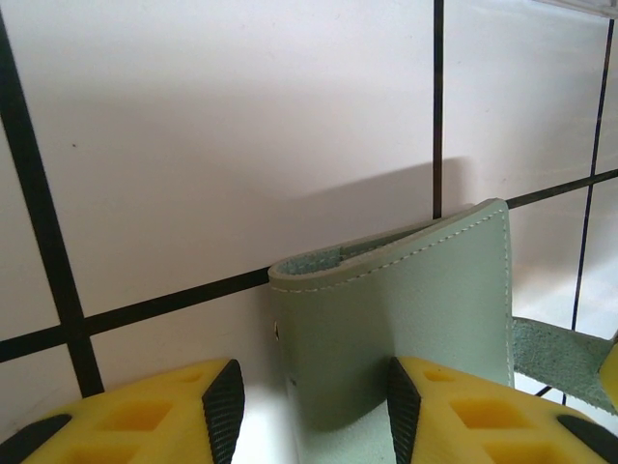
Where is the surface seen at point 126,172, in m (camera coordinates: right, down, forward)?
(-0.034, -0.012, 0.072)

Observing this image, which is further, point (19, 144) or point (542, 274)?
point (542, 274)

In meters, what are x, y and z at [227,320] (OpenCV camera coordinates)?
(-0.019, 0.020, 0.089)

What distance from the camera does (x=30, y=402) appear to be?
2.78 inches

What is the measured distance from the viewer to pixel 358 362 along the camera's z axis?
0.294 feet

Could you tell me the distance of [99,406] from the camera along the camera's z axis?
6.6 centimetres

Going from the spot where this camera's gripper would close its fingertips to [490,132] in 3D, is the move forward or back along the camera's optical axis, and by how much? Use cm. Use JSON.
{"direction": "forward", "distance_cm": 3.1}

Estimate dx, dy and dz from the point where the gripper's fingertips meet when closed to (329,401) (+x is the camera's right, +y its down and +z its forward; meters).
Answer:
(0.004, 0.005, -0.005)

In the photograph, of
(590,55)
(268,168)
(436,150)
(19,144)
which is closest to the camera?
(19,144)

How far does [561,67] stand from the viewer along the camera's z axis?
0.138m

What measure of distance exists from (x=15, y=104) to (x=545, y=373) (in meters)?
0.151

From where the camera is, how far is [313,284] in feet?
0.269

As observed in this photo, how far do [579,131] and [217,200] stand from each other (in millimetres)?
153

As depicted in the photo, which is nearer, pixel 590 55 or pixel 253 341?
pixel 253 341

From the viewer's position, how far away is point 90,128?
67mm

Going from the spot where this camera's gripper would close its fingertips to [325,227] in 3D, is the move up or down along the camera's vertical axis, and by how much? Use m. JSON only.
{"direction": "up", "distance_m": 0.036}

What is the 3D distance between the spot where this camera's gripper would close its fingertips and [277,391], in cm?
1.3

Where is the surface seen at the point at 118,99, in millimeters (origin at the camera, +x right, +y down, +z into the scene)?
(-34, -24, 68)

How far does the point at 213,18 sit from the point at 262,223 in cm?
4.3

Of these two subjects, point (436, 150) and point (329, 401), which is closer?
point (329, 401)

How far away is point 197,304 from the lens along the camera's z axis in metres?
0.084

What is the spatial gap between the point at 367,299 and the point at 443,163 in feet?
0.177

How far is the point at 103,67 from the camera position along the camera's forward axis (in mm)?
66

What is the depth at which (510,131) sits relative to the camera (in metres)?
0.130

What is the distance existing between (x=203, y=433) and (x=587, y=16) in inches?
7.24

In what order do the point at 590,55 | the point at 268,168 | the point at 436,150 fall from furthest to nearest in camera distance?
the point at 590,55
the point at 436,150
the point at 268,168

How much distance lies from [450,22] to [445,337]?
87 mm
